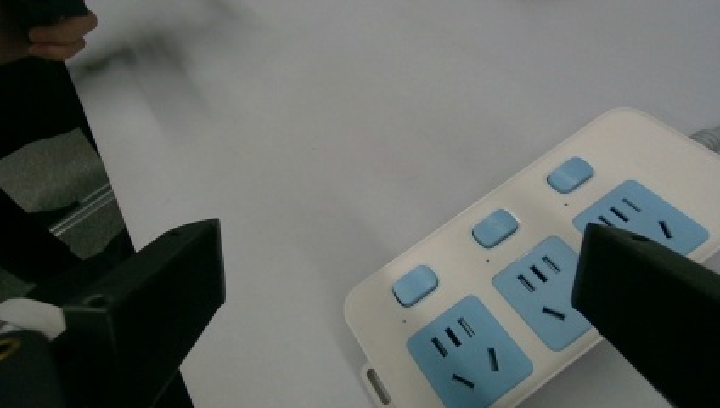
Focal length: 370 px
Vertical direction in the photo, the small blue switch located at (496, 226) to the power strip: down.
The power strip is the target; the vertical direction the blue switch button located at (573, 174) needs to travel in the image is down.
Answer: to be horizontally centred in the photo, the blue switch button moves left.
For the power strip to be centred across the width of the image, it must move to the left.
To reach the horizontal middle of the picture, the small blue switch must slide left.
